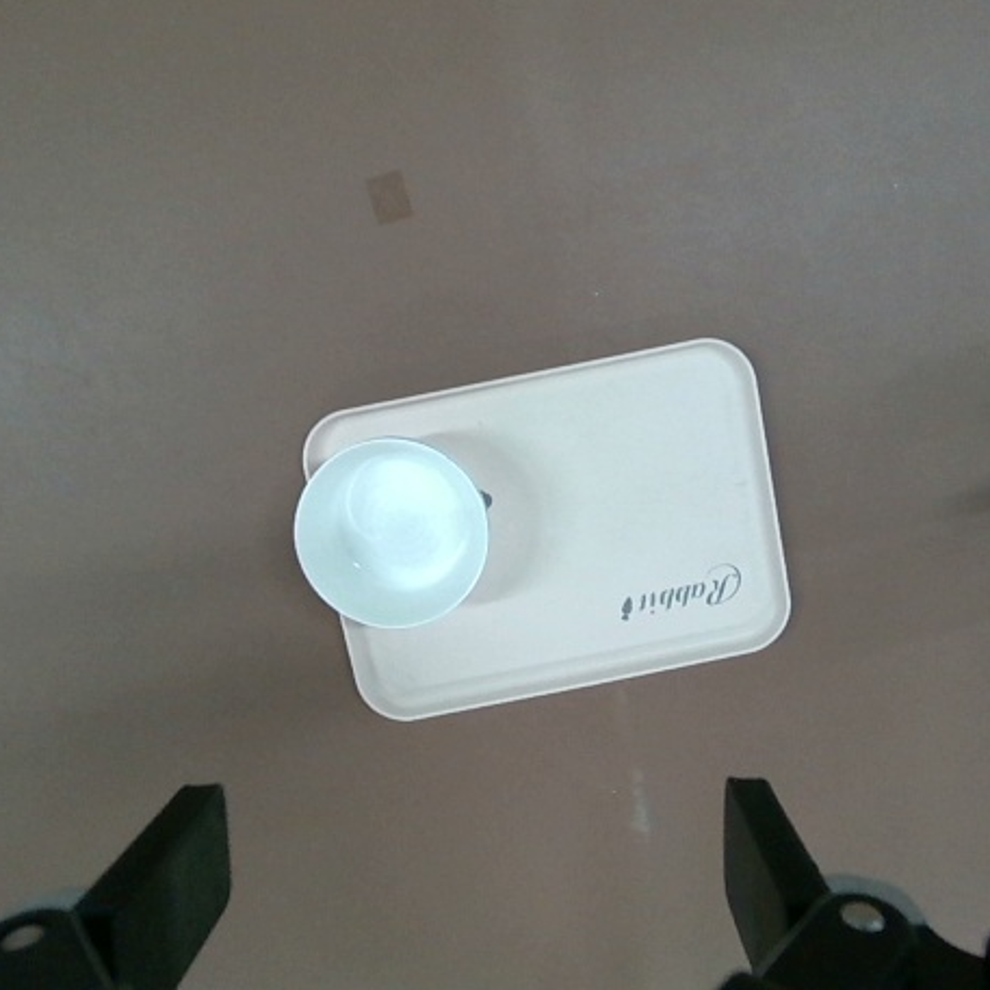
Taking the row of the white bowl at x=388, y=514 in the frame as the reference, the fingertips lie below it.
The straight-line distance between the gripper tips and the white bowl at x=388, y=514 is 40cm.
